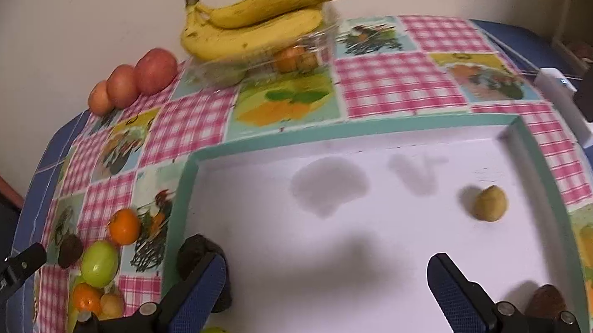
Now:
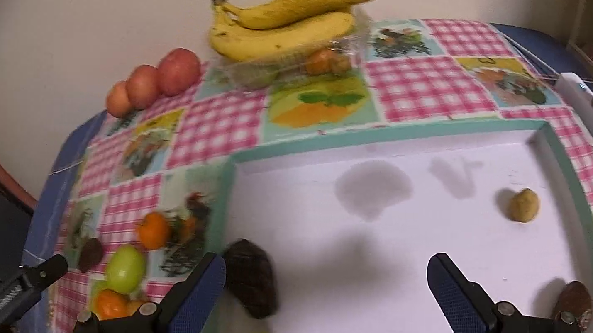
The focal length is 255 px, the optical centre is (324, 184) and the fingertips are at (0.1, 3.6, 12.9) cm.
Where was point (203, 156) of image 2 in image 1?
[172, 154]
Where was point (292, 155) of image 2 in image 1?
[252, 152]
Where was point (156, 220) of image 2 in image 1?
[127, 216]
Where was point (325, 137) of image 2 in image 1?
[285, 133]
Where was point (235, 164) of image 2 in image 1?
[197, 162]
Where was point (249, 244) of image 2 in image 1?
[204, 239]
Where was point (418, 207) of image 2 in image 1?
[375, 204]
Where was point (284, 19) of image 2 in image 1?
[254, 18]
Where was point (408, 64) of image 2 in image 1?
[378, 61]
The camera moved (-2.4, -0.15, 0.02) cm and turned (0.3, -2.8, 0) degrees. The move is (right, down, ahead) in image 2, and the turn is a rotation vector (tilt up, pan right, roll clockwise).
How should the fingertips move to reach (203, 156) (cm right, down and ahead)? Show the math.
In image 1: (172, 154)
Lens distortion: too large to triangulate
Depth by eye: about 24.7 cm
Right of the camera: about -12.8 cm
Down from the camera: about -3.0 cm
From the fingertips = (right, down, depth) - fingertips = (-12.8, -3.0, 24.7) - (0.1, 3.6, 12.9) = (-12.9, -6.6, 11.8) cm
Between the fingers? no
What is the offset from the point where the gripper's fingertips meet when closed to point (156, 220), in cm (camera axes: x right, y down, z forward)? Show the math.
In image 1: (127, 216)
Lens distortion: too large to triangulate
Depth by eye: about 19.2 cm
Right of the camera: about -15.2 cm
Down from the camera: about 3.3 cm
From the fingertips = (right, down, depth) - fingertips = (-15.2, 3.3, 19.2) - (0.1, 3.6, 12.9) = (-15.3, -0.3, 6.3) cm
Between the fingers? no
